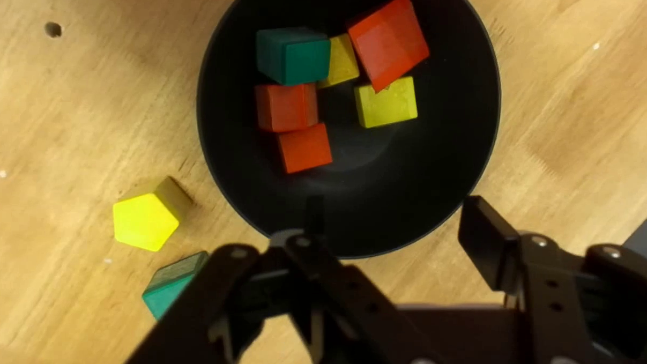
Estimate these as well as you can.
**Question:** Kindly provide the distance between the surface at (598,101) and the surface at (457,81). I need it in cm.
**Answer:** approx. 13.9 centimeters

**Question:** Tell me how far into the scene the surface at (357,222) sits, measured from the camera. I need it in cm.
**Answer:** approx. 25.7 centimeters

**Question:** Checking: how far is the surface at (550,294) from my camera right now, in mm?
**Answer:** approx. 91 millimeters

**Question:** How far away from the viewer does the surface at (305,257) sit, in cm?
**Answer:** approx. 11.4 centimeters

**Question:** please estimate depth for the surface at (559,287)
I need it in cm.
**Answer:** approx. 9.3 centimeters

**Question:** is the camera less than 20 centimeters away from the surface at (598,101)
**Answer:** no

